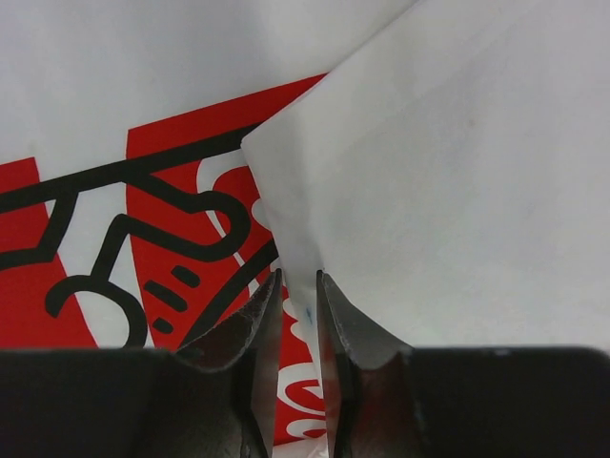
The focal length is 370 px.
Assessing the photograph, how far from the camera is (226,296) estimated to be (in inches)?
6.23

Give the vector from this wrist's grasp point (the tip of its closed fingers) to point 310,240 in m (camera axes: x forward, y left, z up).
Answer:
(0.004, -0.005, 0.016)

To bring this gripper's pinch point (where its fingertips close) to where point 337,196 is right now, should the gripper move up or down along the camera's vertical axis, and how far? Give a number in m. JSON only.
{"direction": "up", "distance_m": 0.034}

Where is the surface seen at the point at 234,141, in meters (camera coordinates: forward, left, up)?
(0.137, 0.025, 0.032)

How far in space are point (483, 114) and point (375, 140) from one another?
0.142 feet

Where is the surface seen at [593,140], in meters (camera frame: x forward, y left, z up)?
(0.149, -0.118, 0.036)

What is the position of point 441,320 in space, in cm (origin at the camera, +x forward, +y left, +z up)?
(17.2, -6.4, -4.2)

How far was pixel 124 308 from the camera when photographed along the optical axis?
0.156 m

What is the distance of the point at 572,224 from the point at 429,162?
2.91 inches

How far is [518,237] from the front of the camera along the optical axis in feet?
0.529

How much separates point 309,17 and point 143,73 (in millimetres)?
60

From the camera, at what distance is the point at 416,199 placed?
15.1cm

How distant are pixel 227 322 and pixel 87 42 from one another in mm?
104

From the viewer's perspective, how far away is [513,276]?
6.60 inches

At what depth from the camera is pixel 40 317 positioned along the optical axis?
154 millimetres

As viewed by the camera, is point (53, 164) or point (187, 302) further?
point (187, 302)

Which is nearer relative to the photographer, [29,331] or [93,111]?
[93,111]

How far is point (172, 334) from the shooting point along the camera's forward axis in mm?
162

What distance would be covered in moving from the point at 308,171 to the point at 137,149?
6.3cm

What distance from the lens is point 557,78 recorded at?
140 millimetres

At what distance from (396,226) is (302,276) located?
1.75 inches

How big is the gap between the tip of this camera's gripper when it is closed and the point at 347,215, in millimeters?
33

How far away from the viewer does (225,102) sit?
0.435 ft

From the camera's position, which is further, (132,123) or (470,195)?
(470,195)

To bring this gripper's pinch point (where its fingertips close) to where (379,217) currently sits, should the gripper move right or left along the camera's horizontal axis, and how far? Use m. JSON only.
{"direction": "right", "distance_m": 0.033}
